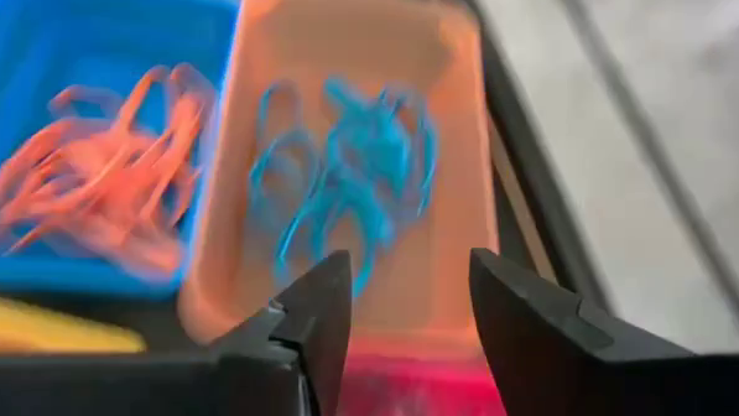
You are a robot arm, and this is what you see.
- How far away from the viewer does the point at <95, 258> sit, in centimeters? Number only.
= 19.5
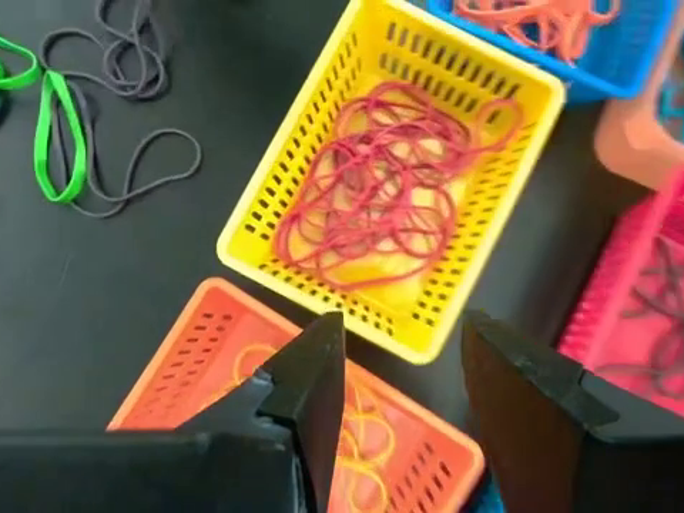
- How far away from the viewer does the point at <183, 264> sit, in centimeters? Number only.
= 27.3
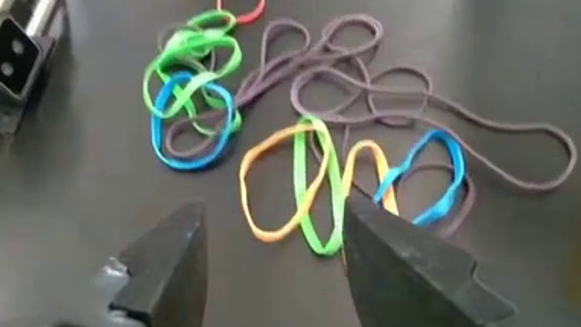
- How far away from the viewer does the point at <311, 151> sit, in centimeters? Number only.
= 28.8
